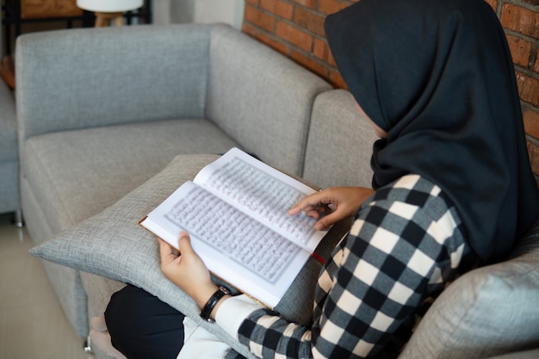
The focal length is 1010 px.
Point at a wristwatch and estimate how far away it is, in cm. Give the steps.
Location: (213, 303)
Edge pixels: (202, 318), (224, 287)
Size in pixels = √((224 − 202)² + (318 − 287)²) = 38 px
True size ≈ 5.7 cm
Depth = focal length × true size / size in pixels = 1010 × 5.7 / 38 = 151.5 cm
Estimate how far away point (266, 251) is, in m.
1.55
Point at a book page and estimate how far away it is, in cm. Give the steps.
Location: (230, 242)
Edge pixels: (163, 202), (292, 280)
Size in pixels = √((292 − 163)² + (280 − 202)²) = 151 px
True size ≈ 23.2 cm
Depth = focal length × true size / size in pixels = 1010 × 23.2 / 151 = 155.2 cm
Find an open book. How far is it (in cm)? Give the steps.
Location: (242, 224)
Edge pixels: (176, 189), (306, 260)
Size in pixels = √((306 − 176)² + (260 − 189)²) = 148 px
True size ≈ 23.1 cm
Depth = focal length × true size / size in pixels = 1010 × 23.1 / 148 = 157.6 cm
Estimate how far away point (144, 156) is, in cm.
220.2
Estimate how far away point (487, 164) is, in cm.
134.9
